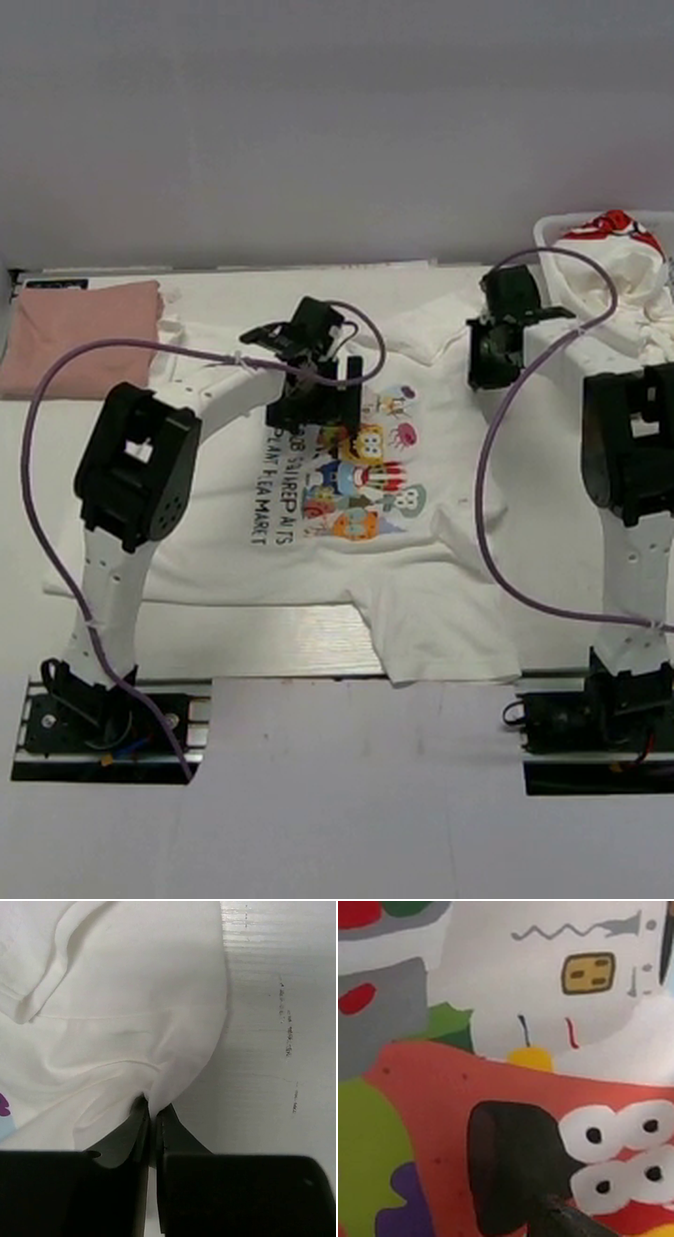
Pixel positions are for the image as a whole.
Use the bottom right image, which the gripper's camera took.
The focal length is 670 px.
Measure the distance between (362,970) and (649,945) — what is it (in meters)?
0.057

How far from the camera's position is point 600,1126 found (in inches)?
5.99

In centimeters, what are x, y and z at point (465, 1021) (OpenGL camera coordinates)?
(-0.8, 0.9, -12.7)

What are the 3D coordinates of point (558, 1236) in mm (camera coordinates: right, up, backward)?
(10, -31, -126)

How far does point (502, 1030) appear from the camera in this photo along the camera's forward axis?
131 millimetres

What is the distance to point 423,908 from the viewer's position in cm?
11.6

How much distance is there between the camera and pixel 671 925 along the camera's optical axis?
0.139 meters

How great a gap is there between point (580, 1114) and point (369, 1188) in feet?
0.157

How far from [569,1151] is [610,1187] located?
0.015 metres

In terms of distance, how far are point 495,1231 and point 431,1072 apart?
1.79 inches

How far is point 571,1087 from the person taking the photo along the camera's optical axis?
0.144 metres

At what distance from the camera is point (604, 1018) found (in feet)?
0.459

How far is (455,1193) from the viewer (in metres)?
0.145

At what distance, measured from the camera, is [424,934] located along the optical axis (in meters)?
0.117

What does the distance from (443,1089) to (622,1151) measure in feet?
0.160

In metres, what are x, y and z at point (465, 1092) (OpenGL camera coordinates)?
(-0.008, -0.005, -0.133)

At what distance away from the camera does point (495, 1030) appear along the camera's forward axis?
5.14 inches
